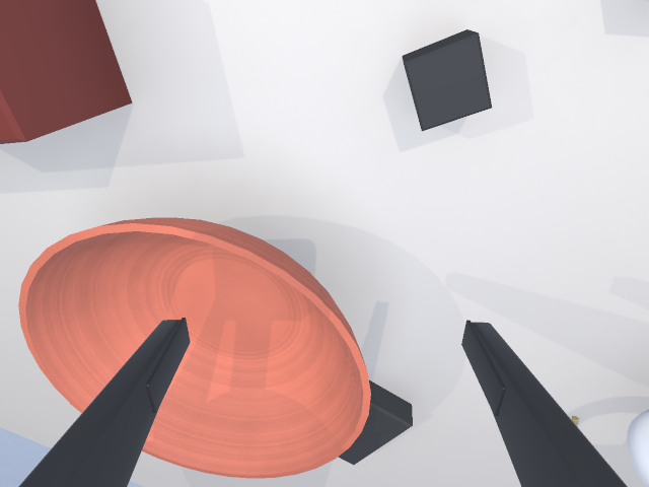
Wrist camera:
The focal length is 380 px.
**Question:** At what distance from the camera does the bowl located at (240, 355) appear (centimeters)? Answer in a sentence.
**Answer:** The camera sees the bowl located at (240, 355) at a depth of 22.1 centimeters.

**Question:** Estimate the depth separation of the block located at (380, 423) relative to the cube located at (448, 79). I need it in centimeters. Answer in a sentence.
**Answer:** From the camera, the block located at (380, 423) is more distant than the cube located at (448, 79) by 10.0 centimeters.

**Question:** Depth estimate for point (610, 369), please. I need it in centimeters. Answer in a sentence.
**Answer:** Point (610, 369) has a depth from the camera of 19.1 centimeters.

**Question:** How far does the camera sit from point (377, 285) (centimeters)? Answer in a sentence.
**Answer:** Point (377, 285) sits 18.6 centimeters from the camera.

